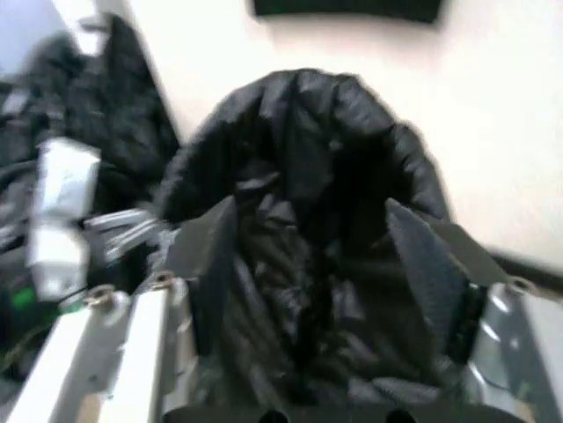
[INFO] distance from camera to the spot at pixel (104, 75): 31.4 in
